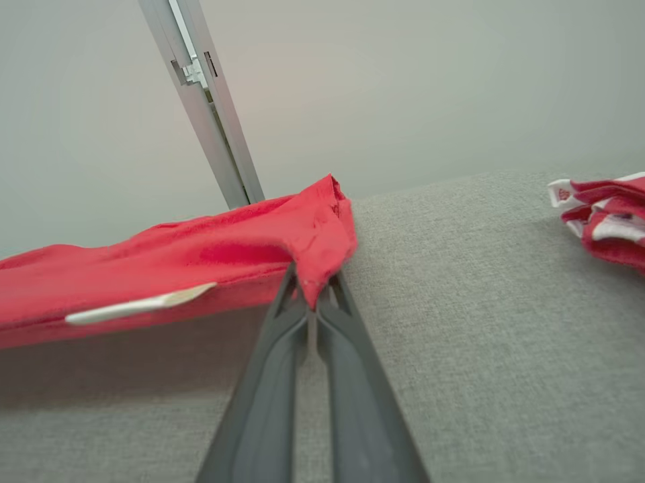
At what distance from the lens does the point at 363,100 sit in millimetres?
522

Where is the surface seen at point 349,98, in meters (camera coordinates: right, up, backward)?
(0.043, 0.224, -0.520)

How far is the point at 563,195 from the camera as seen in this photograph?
205mm

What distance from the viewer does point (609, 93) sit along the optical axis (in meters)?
0.52

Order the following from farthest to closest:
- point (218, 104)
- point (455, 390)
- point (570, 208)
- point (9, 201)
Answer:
1. point (9, 201)
2. point (218, 104)
3. point (570, 208)
4. point (455, 390)

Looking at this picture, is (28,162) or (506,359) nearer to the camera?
(506,359)

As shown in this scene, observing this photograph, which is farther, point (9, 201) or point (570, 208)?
point (9, 201)

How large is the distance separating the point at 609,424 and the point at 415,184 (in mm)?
512

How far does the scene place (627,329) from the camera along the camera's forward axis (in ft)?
0.51

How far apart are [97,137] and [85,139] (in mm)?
23

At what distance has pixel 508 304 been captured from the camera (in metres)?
0.18

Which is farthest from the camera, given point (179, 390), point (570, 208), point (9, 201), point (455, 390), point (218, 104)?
point (9, 201)

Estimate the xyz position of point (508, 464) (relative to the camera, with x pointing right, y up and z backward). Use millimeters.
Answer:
(68, -81, -123)

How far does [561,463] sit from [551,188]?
0.15m

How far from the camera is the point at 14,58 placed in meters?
0.46

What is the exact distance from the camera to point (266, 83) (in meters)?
0.51

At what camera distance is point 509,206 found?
25.3cm

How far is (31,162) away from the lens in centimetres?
56.3

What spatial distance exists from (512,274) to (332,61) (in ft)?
1.38

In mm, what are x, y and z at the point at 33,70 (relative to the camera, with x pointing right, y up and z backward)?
(-455, 272, -475)

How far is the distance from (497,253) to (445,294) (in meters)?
0.05

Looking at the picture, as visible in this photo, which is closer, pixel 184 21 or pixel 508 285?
pixel 508 285

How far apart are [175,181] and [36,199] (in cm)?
29.6
